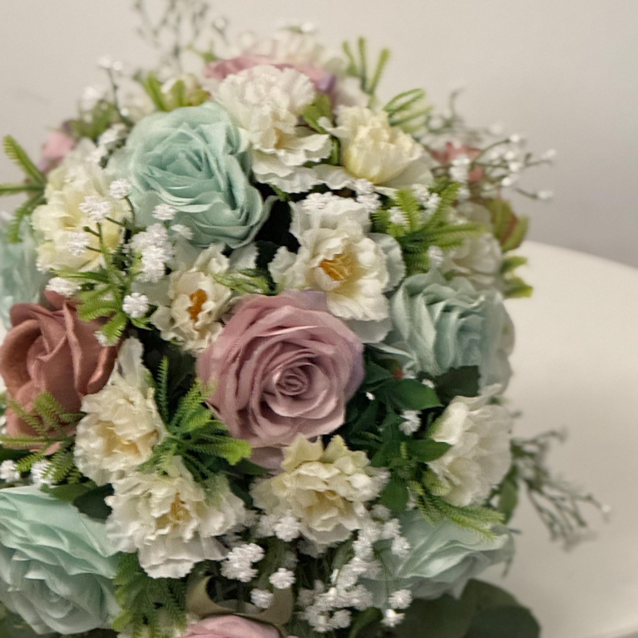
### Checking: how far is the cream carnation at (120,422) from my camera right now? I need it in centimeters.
44.1 centimeters

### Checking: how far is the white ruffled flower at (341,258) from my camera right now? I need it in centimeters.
46.1 centimeters

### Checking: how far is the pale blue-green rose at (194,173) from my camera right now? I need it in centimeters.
46.7 centimeters

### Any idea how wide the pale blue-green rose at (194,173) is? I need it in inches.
2.4 inches

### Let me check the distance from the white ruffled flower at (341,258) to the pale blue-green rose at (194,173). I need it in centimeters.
6.5 centimeters

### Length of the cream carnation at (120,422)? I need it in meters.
0.053 meters

